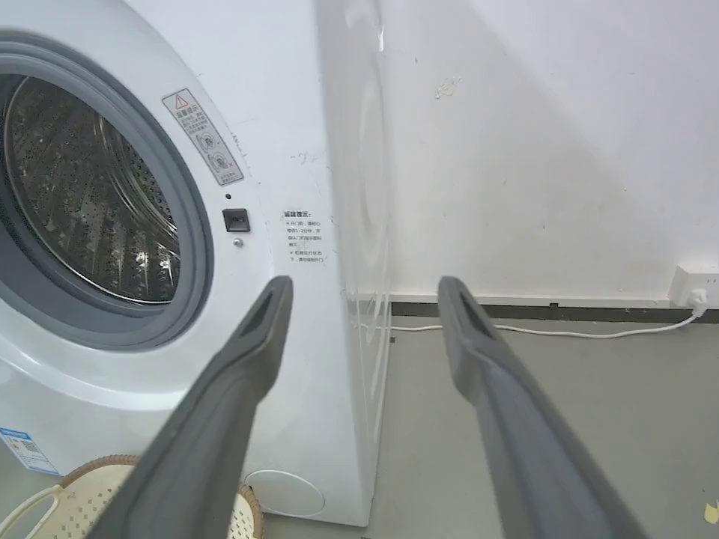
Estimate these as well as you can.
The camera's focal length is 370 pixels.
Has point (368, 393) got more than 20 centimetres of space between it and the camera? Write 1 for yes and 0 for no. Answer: 1
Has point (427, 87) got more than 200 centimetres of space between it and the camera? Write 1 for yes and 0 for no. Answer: 0
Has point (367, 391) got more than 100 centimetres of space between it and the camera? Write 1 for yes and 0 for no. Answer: 0
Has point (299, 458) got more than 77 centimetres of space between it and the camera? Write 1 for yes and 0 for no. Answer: 0
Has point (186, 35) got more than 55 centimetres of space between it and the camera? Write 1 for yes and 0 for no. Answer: 0
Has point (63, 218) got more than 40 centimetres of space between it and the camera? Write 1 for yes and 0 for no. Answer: 1
